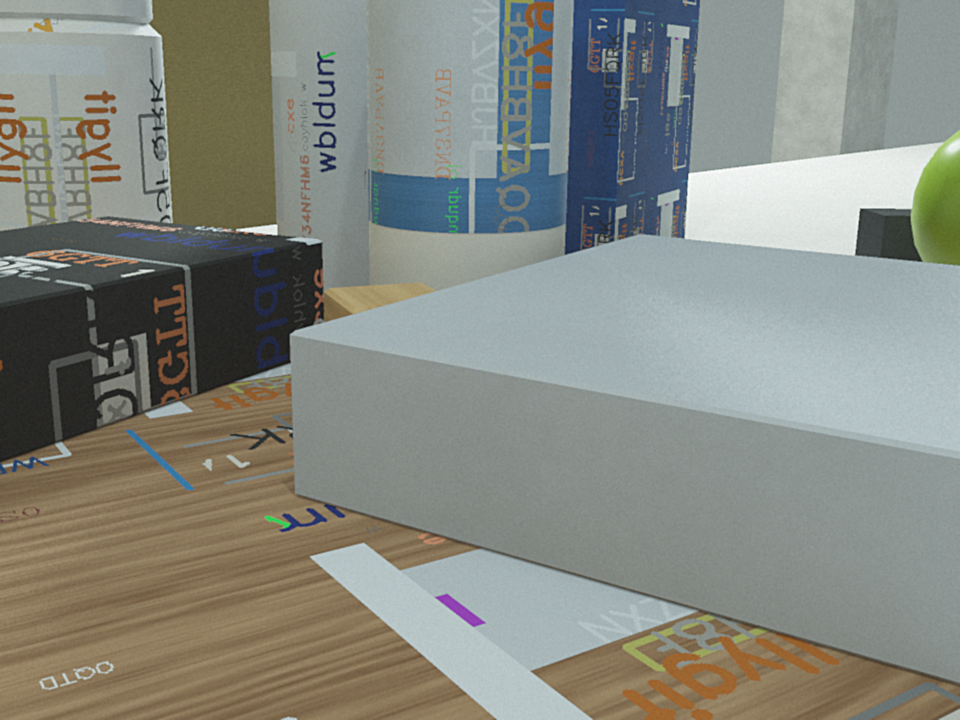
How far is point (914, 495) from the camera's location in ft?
0.499

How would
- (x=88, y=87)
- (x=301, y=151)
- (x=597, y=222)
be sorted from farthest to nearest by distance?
(x=597, y=222) → (x=88, y=87) → (x=301, y=151)

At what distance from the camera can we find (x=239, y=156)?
188.95 inches

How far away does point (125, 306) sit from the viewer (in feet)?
0.851

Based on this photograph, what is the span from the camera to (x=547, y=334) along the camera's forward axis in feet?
0.690

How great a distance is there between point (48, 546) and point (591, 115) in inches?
12.36

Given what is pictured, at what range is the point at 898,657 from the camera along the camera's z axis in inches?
6.23

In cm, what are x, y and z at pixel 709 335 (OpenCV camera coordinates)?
(4.5, -0.5, 21.1)

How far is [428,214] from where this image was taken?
301mm

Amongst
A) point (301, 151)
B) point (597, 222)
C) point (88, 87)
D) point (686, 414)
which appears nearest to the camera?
point (686, 414)

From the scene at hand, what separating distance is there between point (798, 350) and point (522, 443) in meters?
0.056

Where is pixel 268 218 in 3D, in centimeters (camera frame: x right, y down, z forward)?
(-100.0, -66.9, 511.1)

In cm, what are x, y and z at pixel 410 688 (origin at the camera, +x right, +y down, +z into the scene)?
(-1.0, 4.6, 15.2)

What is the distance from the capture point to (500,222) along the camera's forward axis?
302 millimetres

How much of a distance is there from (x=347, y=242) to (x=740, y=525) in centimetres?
23.0

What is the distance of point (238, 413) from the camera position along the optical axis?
0.890 ft

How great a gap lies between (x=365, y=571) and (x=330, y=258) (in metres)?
0.202

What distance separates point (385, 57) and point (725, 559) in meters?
0.184

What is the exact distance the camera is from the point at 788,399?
171 mm

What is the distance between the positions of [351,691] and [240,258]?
16.6 cm

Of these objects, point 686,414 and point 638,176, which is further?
point 638,176
